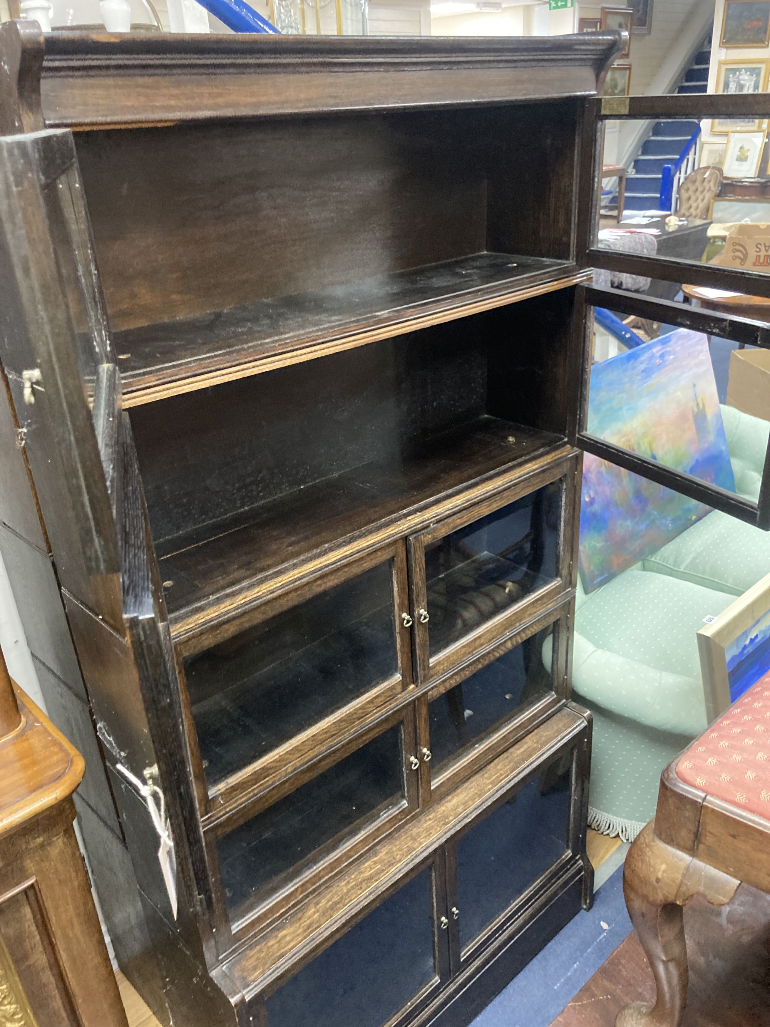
Of the wooden shelf at (323, 322) and the abstract blue painting at (657, 430), the camera is closer to the wooden shelf.
Pixel (251, 188) lies at roughly 2.3 m from the camera.
The segment joining the abstract blue painting at (657, 430) and pixel (308, 17) has a length of 1.4 m.
From the viewpoint of this photo, pixel (332, 392) is 2.6 m away.
Seen from the camera, pixel (308, 17) lies at a depth of 2.3 m.
The range from the camera to pixel (295, 681) is 2.5 m.
